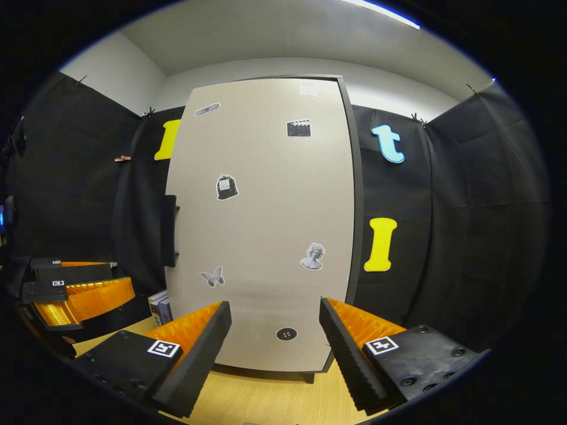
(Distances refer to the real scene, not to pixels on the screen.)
distance from the spot at x=120, y=165 to the spot at x=299, y=177 is roughly 45.0 inches
From where the picture was taken, the spot at x=326, y=143 is about 13.0 inches away.
Of the two, the spot at x=299, y=177 and the spot at x=120, y=165, the farther is the spot at x=120, y=165.
Comparing the spot at x=367, y=276 with the spot at x=313, y=192, the nearer to the camera is the spot at x=313, y=192.
The spot at x=309, y=123 is at a depth of 13.4 inches.
